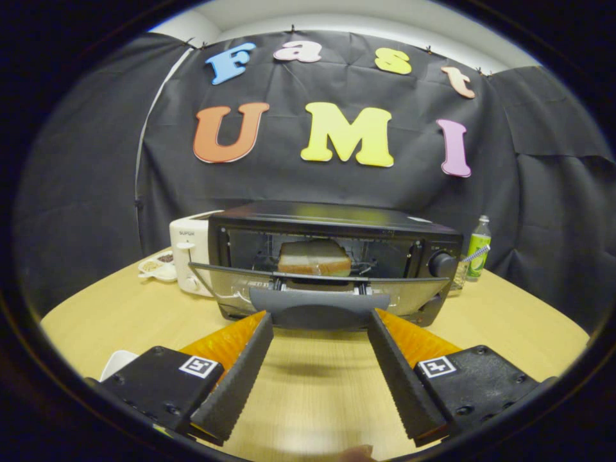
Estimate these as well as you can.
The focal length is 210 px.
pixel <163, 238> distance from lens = 29 inches
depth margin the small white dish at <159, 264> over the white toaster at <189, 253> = 4 inches
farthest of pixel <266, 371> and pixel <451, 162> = pixel <451, 162>
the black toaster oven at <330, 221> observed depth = 9 inches
